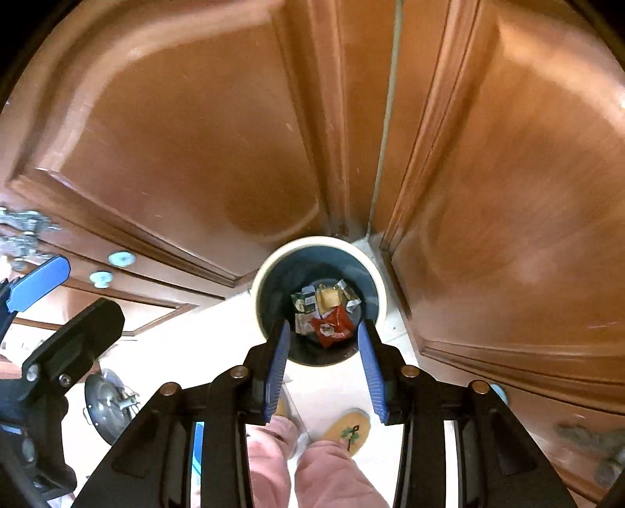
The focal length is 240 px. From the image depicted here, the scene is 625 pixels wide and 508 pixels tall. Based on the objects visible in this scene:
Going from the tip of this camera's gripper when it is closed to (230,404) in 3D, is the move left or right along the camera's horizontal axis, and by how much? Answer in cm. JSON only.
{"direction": "left", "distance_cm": 2.8}

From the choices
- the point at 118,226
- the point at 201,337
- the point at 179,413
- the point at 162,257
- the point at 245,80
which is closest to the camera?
the point at 179,413

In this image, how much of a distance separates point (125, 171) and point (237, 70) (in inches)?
5.89

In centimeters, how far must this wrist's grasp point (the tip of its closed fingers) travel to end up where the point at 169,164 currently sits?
22.9

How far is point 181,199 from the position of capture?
25.9 cm

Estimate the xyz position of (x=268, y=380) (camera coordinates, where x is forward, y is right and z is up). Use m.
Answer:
(0.078, -0.019, -0.039)

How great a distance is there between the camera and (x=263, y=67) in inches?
5.82

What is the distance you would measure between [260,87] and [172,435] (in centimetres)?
24.4

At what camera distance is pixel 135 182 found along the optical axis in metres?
0.194

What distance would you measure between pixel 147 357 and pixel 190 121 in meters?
0.732

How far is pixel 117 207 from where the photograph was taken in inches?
8.12

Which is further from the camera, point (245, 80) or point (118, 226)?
point (118, 226)

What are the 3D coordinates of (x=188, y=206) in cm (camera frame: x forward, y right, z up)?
(27.9, -17.6, 8.2)

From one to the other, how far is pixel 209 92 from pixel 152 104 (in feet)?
0.167

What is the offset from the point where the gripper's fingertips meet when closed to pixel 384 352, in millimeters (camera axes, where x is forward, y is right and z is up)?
(-37, 24, 3)

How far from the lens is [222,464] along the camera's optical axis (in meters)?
0.040

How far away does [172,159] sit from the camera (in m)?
0.198

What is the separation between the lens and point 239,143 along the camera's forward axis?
0.226 meters

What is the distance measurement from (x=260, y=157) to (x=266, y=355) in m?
0.243

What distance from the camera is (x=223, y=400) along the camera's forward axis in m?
0.061

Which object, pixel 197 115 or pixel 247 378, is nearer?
pixel 247 378

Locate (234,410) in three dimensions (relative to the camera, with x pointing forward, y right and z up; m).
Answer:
(0.059, -0.025, -0.041)

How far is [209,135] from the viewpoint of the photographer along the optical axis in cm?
19.4

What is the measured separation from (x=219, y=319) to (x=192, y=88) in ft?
1.846

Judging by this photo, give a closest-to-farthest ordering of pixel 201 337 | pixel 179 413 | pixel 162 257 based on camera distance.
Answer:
pixel 179 413, pixel 162 257, pixel 201 337

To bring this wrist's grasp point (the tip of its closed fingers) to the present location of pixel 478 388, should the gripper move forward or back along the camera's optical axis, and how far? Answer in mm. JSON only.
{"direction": "back", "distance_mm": 66}

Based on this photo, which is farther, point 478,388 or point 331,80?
point 331,80
